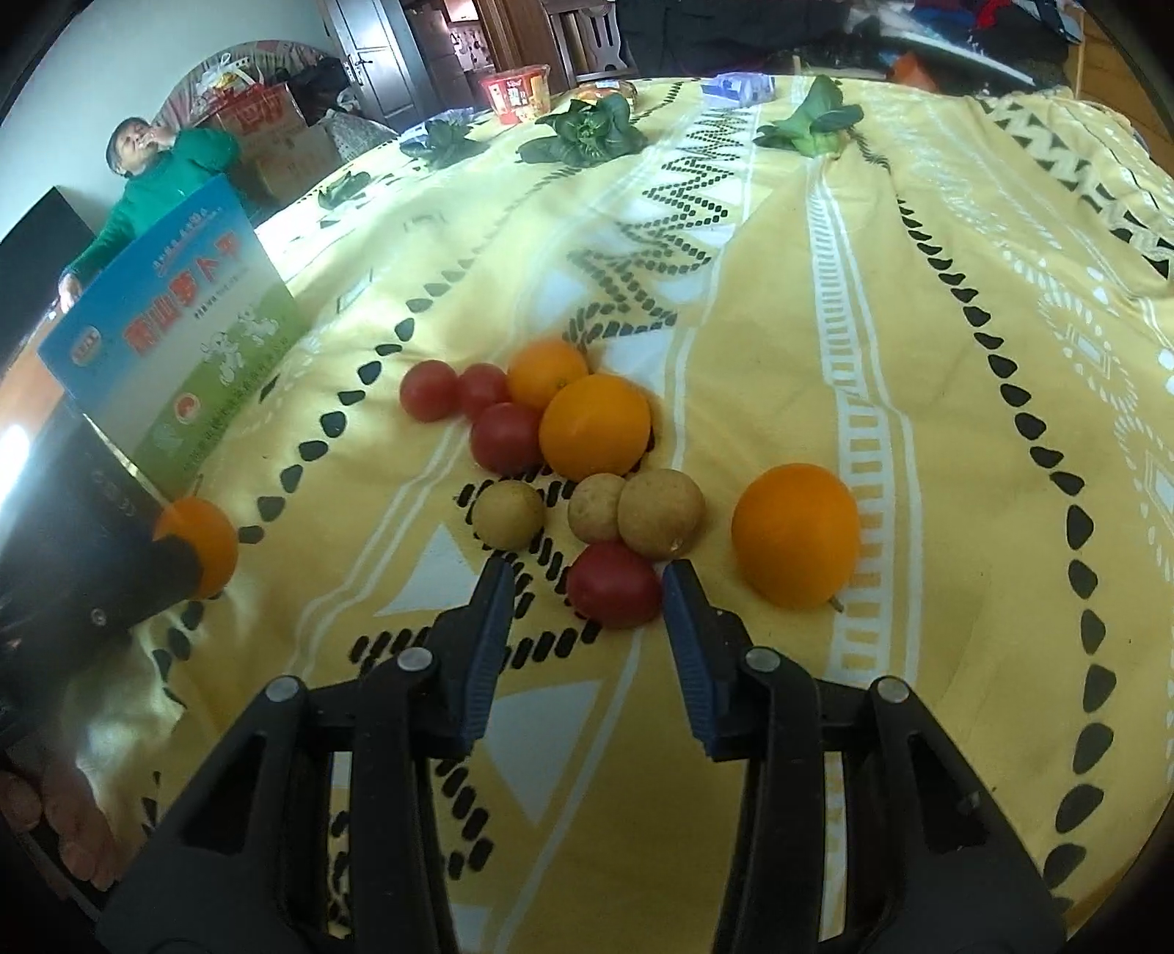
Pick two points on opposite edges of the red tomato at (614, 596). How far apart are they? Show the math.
Real size ≈ 2.5 cm
Edges: (614, 540), (614, 629)
Apparent size = 629 - 540 = 89 px
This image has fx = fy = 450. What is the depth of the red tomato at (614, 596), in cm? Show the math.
Distance = focal length · real size / apparent size = 450 · 2.5 / 89 = 12.6 cm
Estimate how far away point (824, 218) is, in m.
0.22
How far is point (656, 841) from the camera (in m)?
0.08
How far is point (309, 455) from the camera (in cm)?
19.1
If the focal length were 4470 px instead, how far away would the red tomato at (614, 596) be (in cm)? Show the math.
Distance = focal length · real size / apparent size = 4470 · 2.5 / 89 = 125.6 cm
